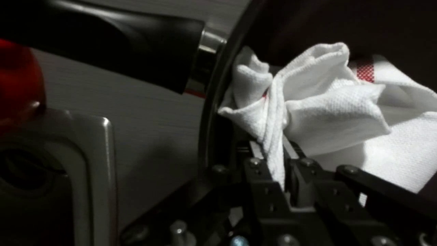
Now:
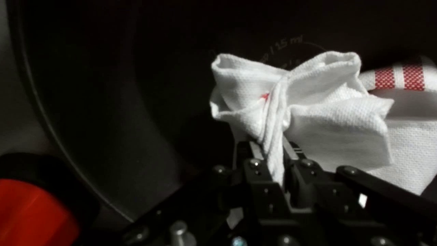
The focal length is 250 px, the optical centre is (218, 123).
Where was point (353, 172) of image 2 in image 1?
on the gripper
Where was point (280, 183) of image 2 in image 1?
moved
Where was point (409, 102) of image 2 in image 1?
out of view
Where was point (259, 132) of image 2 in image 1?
moved
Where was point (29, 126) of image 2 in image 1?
hidden
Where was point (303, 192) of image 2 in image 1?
on the gripper
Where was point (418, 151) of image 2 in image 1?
out of view
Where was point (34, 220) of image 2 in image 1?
out of view
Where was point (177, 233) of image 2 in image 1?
on the gripper
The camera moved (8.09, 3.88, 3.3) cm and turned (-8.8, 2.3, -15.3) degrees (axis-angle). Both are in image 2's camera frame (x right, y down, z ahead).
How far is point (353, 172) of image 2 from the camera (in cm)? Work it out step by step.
Match in image 1: it moves with the camera, so can't triangulate
Depth by eye ≈ 11.8 cm
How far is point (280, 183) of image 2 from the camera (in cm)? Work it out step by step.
Match in image 1: it moved, so can't triangulate
Depth by eye ≈ 14.1 cm
